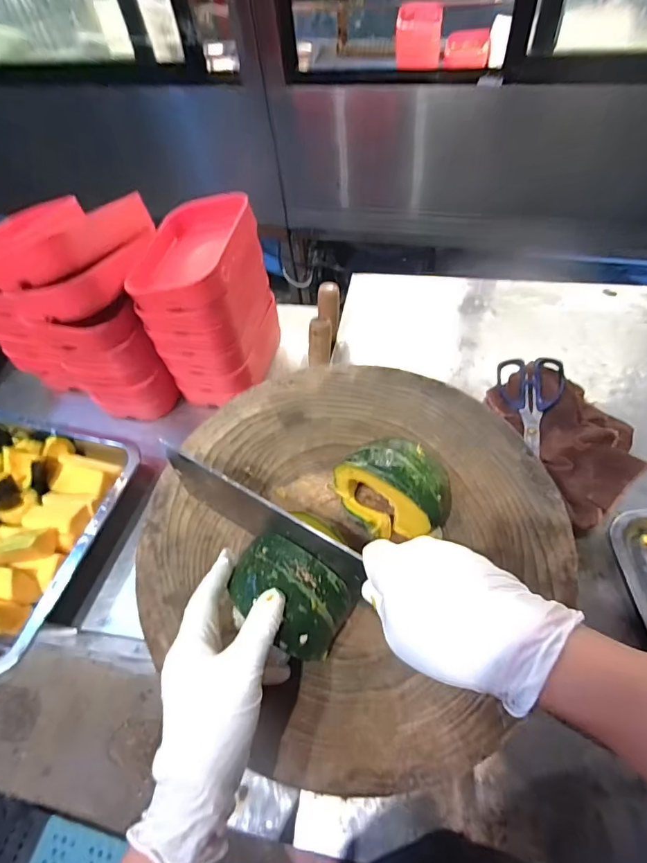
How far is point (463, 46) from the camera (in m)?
1.183
